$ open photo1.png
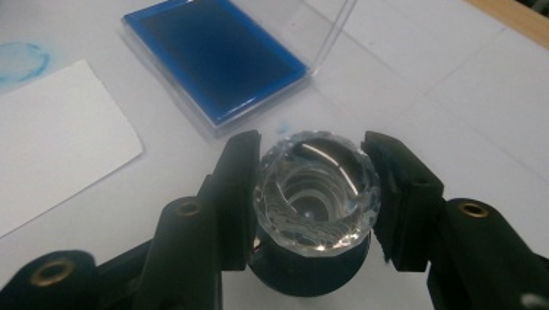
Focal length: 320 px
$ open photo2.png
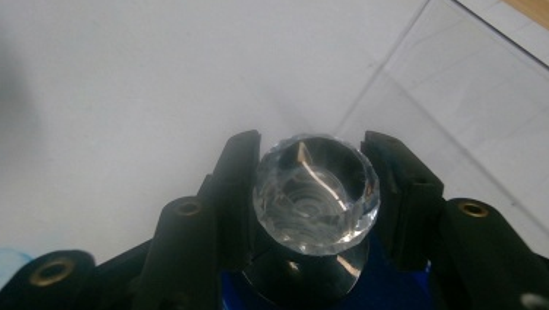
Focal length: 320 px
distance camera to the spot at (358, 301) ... 13 cm.
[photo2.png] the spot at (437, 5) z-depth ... 26 cm.
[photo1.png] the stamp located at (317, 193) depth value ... 9 cm.
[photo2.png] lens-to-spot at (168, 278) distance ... 5 cm.
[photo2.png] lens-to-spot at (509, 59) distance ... 23 cm.
